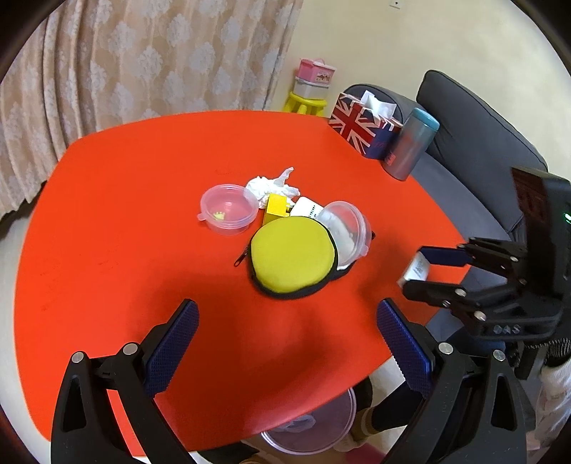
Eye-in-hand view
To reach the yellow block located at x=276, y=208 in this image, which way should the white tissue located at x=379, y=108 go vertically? Down.
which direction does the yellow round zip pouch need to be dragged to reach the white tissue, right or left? Right.
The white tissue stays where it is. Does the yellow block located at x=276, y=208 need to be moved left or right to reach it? Right.
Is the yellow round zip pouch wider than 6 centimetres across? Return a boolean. True
